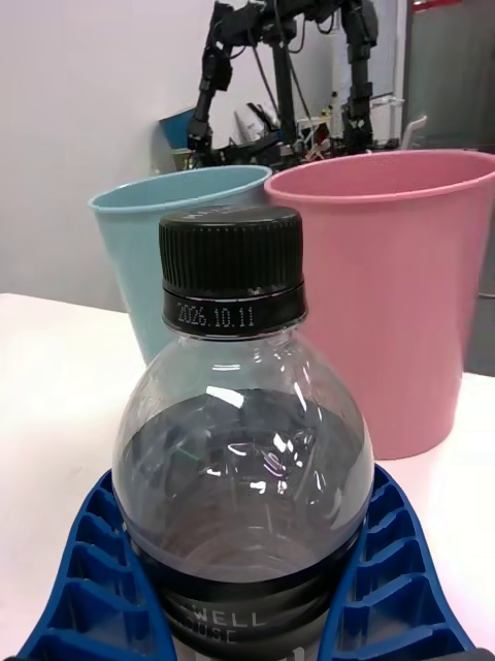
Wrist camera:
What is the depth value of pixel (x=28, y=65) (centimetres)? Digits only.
131.6
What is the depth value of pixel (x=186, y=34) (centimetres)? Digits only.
190.1
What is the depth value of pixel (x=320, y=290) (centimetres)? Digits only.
28.2
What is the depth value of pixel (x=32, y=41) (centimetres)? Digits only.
131.6
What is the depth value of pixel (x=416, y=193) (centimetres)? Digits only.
22.4
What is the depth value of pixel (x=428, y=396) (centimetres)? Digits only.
30.9
